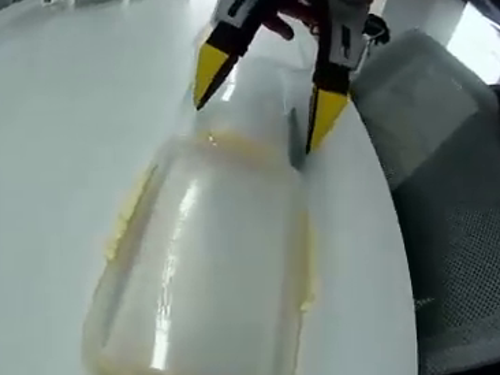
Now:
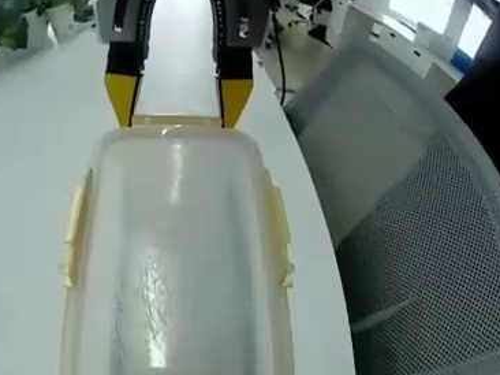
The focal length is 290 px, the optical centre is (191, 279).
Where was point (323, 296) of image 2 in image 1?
[382, 224]
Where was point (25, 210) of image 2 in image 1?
[81, 93]
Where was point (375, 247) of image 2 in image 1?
[425, 204]
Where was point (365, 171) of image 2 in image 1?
[417, 141]
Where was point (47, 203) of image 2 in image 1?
[106, 90]
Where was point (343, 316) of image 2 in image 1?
[401, 250]
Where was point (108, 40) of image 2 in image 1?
moved
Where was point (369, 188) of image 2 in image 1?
[420, 154]
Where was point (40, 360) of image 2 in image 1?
[56, 211]
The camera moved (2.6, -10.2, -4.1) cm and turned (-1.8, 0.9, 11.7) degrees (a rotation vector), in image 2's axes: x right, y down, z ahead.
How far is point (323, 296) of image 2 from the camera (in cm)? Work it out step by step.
In image 1: (382, 224)
Lens distortion: too large to triangulate
Depth by eye ≈ 25.0 cm
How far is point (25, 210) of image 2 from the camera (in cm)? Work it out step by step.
In image 1: (81, 93)
Lens distortion: too large to triangulate
Depth by eye ≈ 28.2 cm
